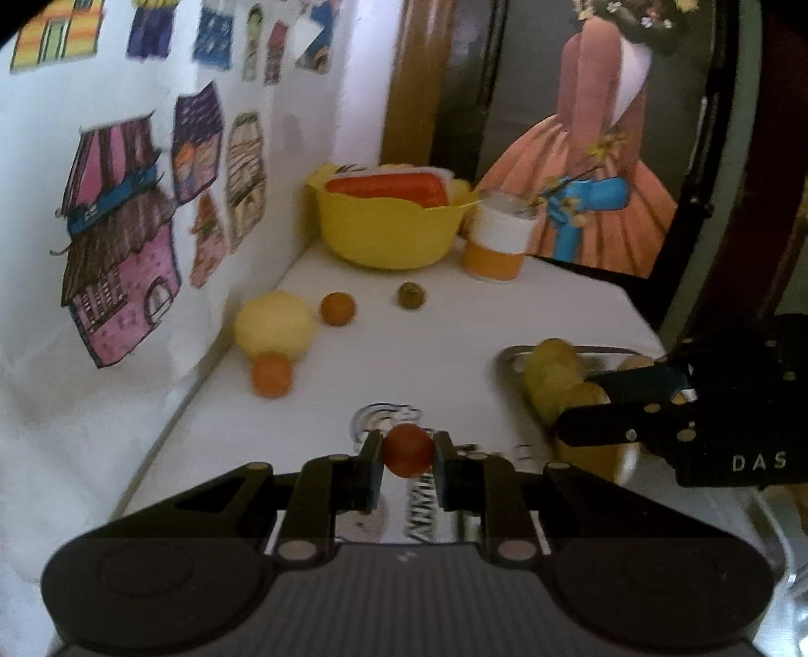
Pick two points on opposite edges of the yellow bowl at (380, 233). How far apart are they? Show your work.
True size ≈ 16.3 cm
Opposite edges: (319, 212), (458, 229)
Size in pixels = sqrt((458 - 319)^2 + (229 - 212)^2) = 140 px
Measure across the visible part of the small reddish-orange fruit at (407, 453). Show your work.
True size ≈ 2.2 cm
Opposite edges: (406, 478), (409, 423)
Size in pixels = sqrt((409 - 406)^2 + (478 - 423)^2) = 55 px
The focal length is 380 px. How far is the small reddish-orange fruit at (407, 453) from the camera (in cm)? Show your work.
Depth = focal length * true size / size in pixels = 380 * 2.2 / 55 = 15.2 cm
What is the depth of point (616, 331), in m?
0.432
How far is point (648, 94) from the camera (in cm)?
60.7
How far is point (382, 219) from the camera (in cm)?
36.8
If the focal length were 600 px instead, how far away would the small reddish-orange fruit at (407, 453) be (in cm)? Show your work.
Depth = focal length * true size / size in pixels = 600 * 2.2 / 55 = 24.0 cm
